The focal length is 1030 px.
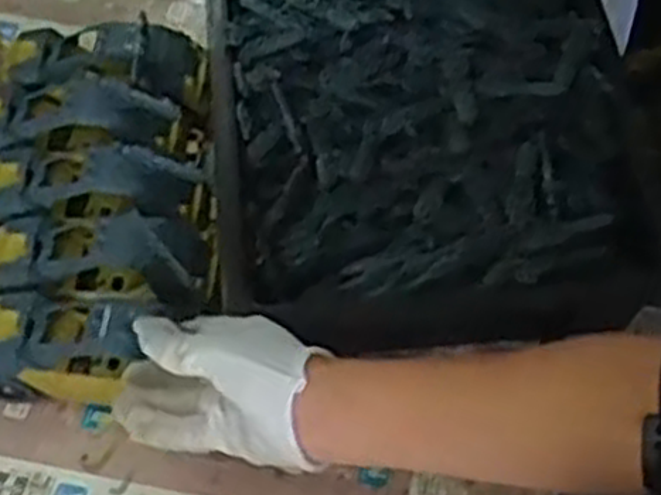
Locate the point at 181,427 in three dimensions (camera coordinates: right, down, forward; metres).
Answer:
(-0.085, 0.104, 0.597)

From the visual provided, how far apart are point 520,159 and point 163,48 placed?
0.283 meters

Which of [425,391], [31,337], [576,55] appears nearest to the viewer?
[425,391]

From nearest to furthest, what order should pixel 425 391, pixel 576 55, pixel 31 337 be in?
pixel 425 391
pixel 31 337
pixel 576 55

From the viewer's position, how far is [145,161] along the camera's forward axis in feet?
2.302

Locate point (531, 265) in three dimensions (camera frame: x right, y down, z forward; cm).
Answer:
(13.0, 1.1, 66.2)

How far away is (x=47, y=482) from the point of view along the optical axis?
0.679 m

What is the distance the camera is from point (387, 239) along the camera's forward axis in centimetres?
69.4

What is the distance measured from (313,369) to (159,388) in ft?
0.407

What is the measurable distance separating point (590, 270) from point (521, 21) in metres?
0.187

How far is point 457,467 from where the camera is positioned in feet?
1.662

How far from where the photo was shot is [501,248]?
67.3 cm

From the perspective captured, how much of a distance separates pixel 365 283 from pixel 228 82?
6.94 inches

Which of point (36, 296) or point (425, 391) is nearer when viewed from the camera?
point (425, 391)

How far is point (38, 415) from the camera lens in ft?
2.308

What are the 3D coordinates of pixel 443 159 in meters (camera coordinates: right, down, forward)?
(0.076, -0.060, 0.693)

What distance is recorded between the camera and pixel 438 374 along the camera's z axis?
502mm

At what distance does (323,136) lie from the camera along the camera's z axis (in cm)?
71.6

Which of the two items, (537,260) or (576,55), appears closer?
(537,260)

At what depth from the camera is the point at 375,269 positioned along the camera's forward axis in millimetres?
686

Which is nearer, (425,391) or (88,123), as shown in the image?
(425,391)

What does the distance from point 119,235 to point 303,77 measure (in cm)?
17.4

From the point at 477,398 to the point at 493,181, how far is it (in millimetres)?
229
